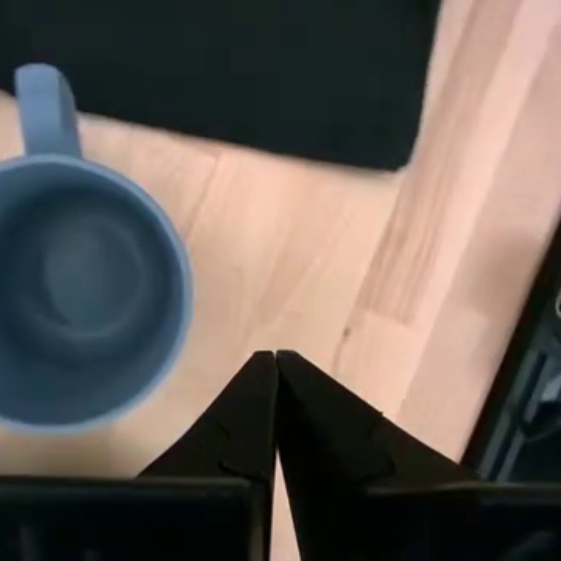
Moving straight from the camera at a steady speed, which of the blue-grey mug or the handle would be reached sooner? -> the handle
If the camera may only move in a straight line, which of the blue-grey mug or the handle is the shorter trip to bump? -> the handle
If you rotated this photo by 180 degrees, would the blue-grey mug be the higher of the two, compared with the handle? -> yes
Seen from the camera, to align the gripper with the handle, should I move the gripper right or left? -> left
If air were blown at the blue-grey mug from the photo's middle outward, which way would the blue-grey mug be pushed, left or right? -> left
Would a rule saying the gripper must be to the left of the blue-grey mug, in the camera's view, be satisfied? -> no
